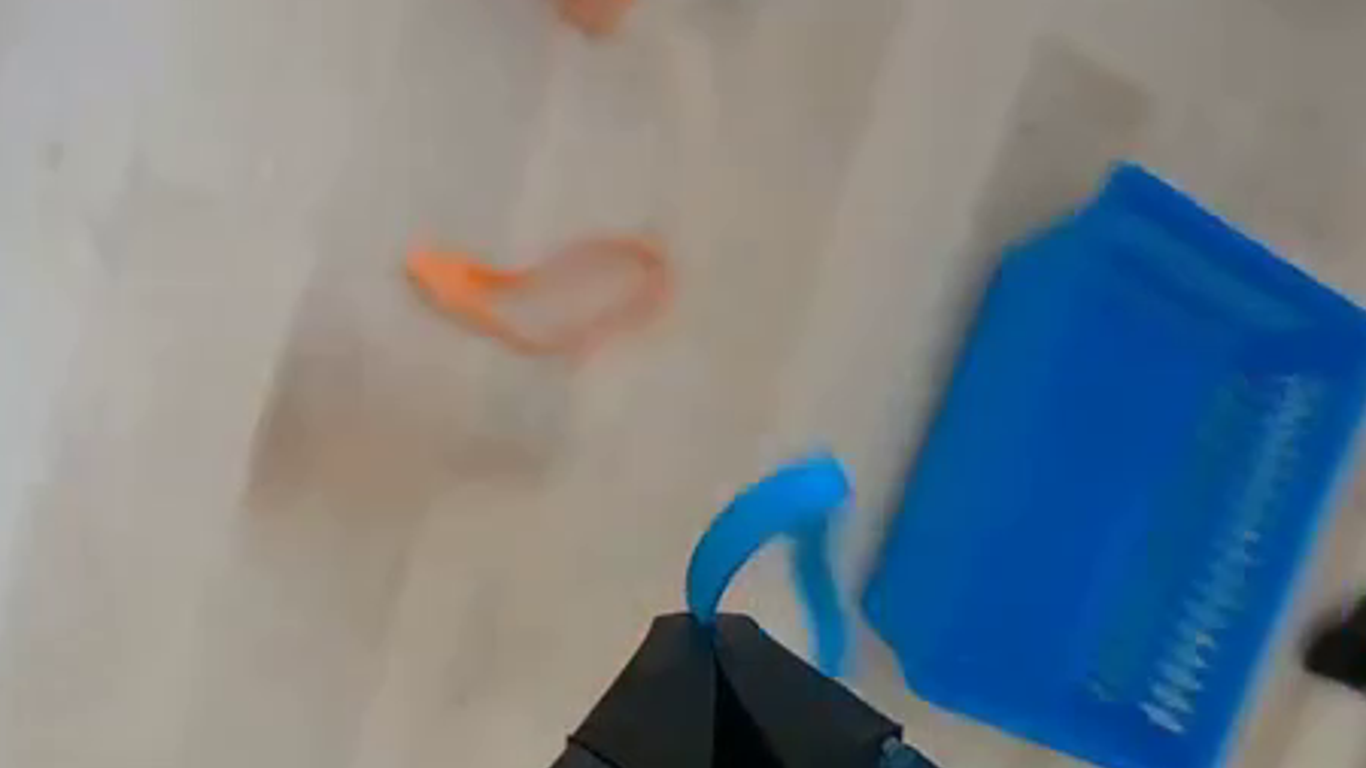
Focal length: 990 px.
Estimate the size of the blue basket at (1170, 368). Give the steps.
True span ≈ 15.3 cm
Opposite edges: (1018, 733), (1228, 229)
Span in pixels = √((1228 - 1018)² + (733 - 229)²) = 546 px
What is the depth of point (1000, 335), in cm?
29.7
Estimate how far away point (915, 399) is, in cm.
31.2
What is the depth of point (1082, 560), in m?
0.334
